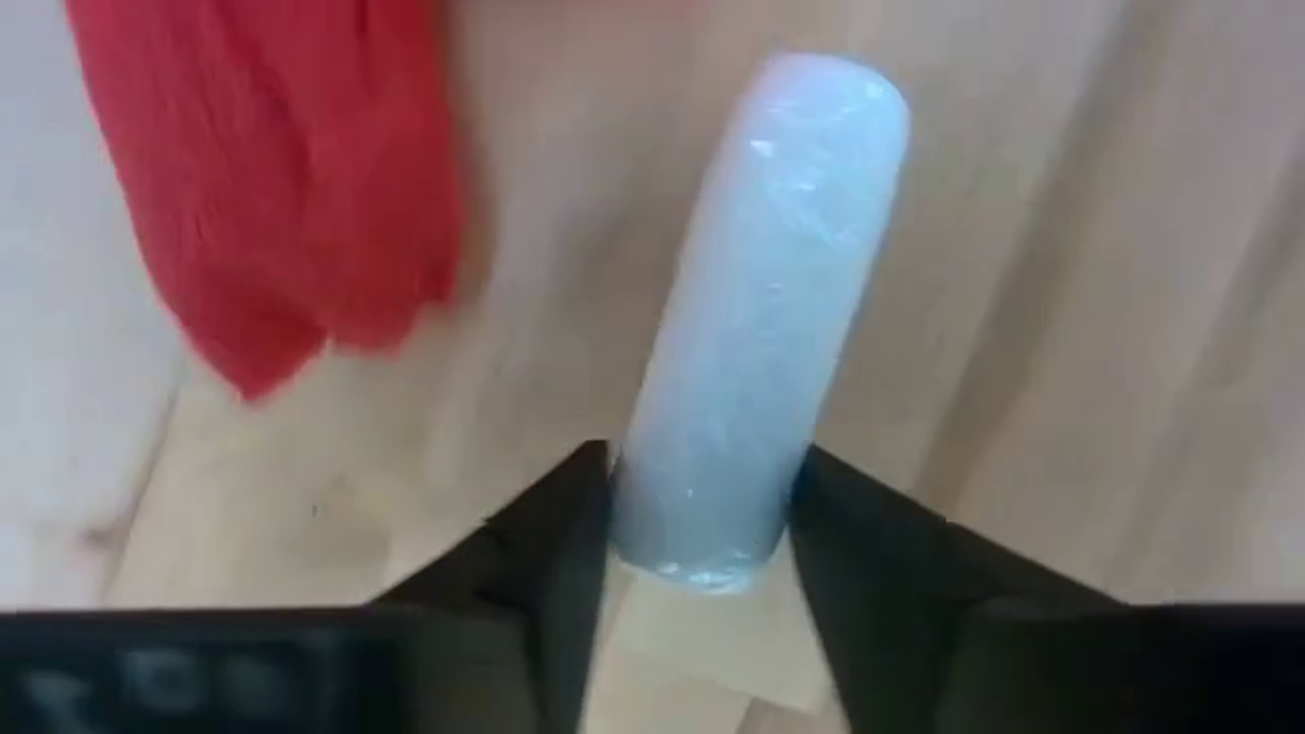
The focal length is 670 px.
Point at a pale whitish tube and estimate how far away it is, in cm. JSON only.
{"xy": [759, 306], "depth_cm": 8.8}
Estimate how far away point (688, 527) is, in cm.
9.3
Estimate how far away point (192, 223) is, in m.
0.073
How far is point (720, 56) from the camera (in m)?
0.107
